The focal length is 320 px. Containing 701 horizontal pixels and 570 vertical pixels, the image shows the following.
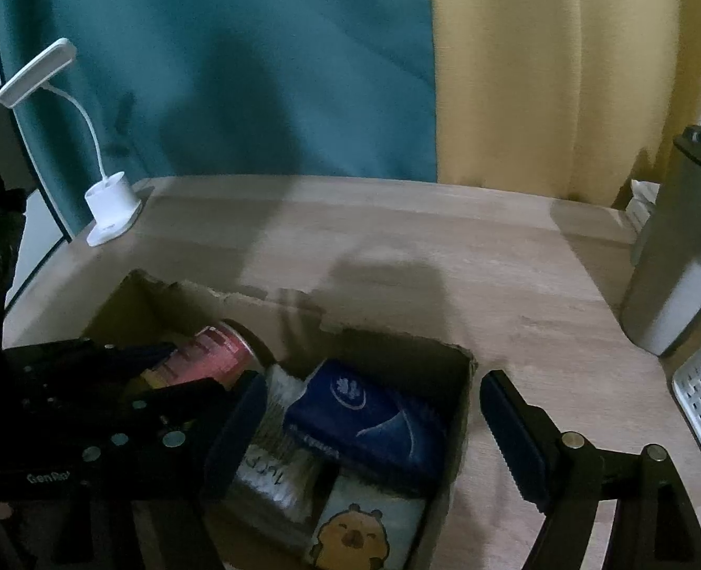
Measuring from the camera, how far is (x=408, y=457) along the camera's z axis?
126 mm

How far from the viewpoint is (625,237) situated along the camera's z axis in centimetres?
26.3

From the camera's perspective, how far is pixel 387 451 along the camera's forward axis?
127mm

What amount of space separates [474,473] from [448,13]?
372 mm

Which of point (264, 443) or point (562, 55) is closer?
point (264, 443)

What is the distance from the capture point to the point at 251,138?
0.42 meters

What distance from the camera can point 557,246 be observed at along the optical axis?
10.72 inches

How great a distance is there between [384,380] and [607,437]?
155 millimetres

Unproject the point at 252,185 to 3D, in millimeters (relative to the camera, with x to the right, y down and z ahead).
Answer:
(-146, -147, 449)

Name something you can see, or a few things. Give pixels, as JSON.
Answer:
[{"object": "box", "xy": [461, 392]}]

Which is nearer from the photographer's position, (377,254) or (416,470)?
(416,470)

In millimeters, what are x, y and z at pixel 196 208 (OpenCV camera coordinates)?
(-226, -110, 427)

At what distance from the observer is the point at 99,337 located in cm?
19.5

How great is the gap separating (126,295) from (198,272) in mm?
105

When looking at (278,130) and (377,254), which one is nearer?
(377,254)

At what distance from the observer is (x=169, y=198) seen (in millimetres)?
474

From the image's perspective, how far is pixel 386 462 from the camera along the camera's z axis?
12.4 centimetres

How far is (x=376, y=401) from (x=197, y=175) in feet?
1.71
